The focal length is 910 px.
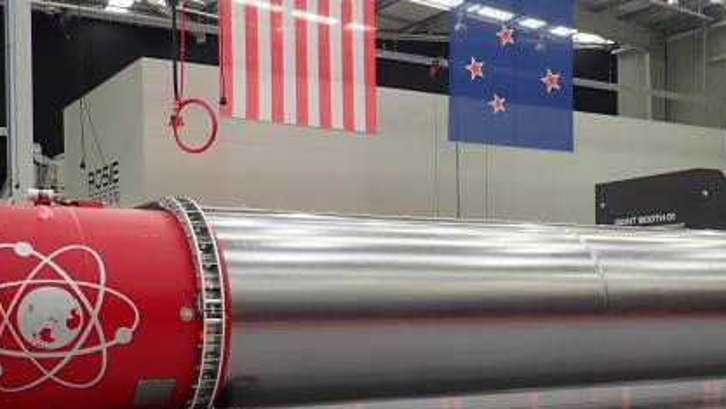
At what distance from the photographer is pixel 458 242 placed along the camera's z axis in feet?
11.5

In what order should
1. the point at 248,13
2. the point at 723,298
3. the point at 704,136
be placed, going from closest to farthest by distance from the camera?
the point at 723,298 < the point at 248,13 < the point at 704,136

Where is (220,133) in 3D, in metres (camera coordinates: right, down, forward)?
(-1.31, -0.67, 8.82)

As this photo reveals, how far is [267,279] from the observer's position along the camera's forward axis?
3.11 meters

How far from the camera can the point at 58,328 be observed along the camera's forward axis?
286cm

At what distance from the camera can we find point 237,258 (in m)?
3.12

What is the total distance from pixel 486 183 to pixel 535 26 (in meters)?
3.46

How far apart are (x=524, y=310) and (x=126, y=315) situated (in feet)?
4.71

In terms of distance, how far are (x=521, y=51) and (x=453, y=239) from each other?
3.87m

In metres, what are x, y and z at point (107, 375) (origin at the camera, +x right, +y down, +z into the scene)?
(-0.78, 0.52, 2.93)

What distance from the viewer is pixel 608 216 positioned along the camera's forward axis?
378 inches

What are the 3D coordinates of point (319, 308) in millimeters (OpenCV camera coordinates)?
(-142, 354, 3140)

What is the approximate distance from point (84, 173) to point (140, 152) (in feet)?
6.33

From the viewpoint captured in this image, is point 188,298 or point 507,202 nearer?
point 188,298

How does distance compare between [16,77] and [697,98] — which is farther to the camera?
[697,98]

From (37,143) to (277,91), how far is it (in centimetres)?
830

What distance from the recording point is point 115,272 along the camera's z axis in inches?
117

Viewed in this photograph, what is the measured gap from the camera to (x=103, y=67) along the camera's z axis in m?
14.1

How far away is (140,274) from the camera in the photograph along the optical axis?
301 centimetres

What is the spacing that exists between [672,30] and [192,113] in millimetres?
10359

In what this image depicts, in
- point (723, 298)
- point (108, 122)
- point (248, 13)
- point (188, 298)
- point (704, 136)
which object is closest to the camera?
point (188, 298)

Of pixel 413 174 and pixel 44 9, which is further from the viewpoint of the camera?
pixel 44 9

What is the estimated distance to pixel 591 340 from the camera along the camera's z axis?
11.7 ft
